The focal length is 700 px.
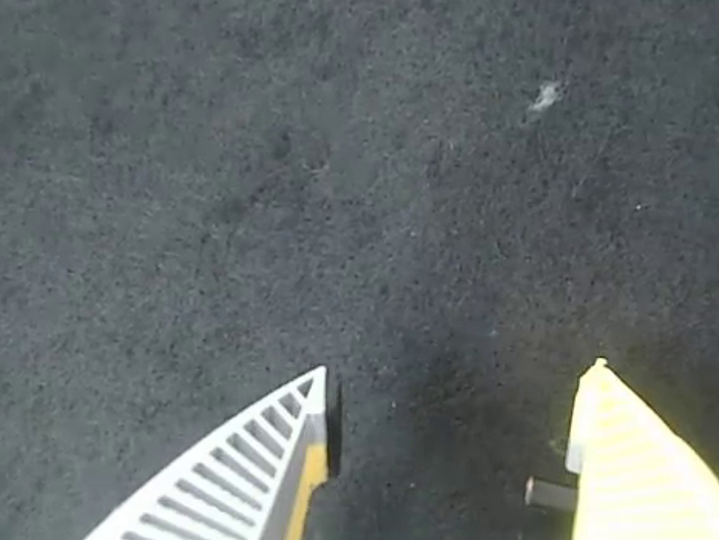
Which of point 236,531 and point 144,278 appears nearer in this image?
point 236,531

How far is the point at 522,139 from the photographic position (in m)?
0.153

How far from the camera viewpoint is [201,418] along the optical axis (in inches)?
6.12

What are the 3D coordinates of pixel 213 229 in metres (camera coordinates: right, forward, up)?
(-0.033, 0.159, 0.009)

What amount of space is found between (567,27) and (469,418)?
0.088 m

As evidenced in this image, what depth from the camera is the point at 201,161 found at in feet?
0.529

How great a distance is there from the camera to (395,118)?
0.514ft

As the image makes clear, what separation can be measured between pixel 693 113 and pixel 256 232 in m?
0.098

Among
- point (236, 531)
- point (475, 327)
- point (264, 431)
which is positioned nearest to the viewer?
point (236, 531)

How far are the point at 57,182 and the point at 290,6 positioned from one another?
6.7cm

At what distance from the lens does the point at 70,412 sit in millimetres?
159

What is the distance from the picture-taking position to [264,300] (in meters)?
0.156

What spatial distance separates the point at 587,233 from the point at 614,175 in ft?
0.046

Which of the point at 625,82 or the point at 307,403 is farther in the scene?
the point at 625,82

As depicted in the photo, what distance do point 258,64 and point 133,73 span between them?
30 millimetres

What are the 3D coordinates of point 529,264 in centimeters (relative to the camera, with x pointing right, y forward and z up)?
(3.7, 15.0, 0.1)

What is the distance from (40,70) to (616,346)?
0.145m

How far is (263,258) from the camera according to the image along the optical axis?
0.157m

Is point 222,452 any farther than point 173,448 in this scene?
No

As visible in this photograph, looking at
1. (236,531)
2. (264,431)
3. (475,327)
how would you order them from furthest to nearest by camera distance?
(475,327)
(264,431)
(236,531)

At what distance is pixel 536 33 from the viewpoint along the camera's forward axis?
0.155 meters

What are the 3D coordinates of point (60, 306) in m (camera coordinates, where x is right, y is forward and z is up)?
(-0.068, 0.162, -0.008)

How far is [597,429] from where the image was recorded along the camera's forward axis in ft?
0.364
